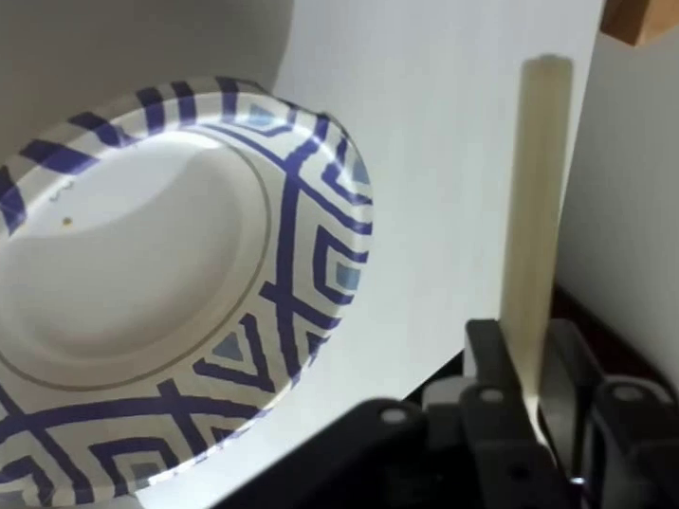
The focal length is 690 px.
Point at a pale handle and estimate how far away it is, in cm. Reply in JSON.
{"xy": [539, 194], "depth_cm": 14.4}
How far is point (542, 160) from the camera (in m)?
0.140
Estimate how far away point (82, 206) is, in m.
0.209
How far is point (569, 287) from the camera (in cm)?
108.5
